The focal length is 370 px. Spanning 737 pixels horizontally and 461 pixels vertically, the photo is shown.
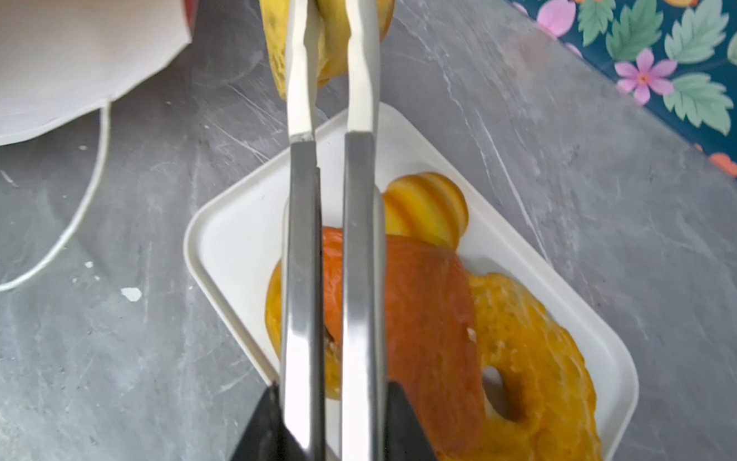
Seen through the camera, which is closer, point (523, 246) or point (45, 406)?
point (45, 406)

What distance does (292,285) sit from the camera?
0.275 feet

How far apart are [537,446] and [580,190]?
237 mm

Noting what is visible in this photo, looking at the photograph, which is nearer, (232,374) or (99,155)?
(232,374)

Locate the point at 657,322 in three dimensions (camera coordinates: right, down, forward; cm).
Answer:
(24.2, 7.0, 35.6)

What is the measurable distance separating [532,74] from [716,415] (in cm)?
32.5

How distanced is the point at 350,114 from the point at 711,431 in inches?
15.46

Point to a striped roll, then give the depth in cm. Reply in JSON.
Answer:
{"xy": [423, 207], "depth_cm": 27.4}

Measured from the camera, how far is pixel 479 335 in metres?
0.257

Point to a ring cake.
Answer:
[550,357]

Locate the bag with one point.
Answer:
(10, 50)

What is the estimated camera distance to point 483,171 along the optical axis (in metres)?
0.364

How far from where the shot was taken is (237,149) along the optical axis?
0.989 ft

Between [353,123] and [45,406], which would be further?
[45,406]

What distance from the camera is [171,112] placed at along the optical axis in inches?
11.66

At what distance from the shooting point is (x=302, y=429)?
7.8 centimetres

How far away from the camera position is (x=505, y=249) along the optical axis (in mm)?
335

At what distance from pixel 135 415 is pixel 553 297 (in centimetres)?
31.2

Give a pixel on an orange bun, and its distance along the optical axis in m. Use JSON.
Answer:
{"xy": [423, 318], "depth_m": 0.207}

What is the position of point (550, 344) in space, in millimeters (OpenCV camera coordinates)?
(119, 69, 274)

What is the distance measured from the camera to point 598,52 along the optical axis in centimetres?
48.2
